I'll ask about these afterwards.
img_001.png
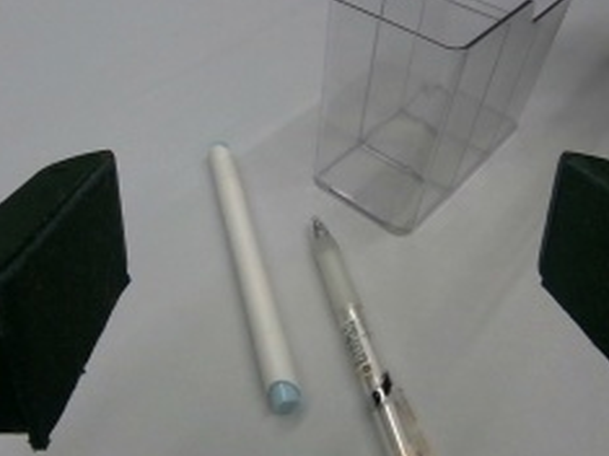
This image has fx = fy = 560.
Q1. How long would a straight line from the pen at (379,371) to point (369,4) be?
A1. 6.1 inches

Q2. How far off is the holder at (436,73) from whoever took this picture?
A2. 8.2 inches

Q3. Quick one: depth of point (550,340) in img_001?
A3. 9.4 inches

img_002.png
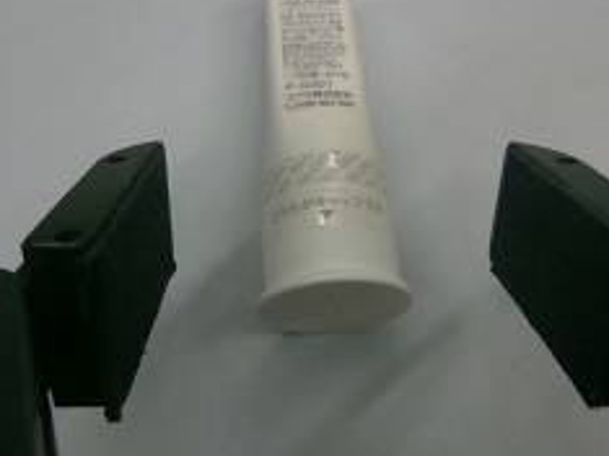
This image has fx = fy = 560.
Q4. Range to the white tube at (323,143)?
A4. 4.1 inches

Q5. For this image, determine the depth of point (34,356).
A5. 2.4 inches

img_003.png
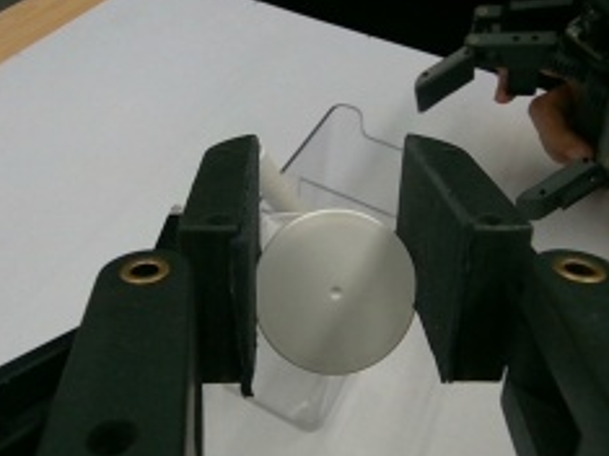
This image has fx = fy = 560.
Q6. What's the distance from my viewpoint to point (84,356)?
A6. 2.4 inches

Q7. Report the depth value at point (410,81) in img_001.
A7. 8.6 inches

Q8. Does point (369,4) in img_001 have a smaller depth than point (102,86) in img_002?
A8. No

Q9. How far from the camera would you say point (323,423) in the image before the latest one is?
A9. 4.1 inches

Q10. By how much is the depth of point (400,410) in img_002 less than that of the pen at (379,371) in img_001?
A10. 4.3 inches

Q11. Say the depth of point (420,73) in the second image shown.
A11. 5.5 inches

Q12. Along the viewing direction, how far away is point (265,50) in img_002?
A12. 4.7 inches

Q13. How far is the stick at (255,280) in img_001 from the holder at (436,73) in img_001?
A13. 4.3 inches

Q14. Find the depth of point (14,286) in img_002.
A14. 2.7 inches

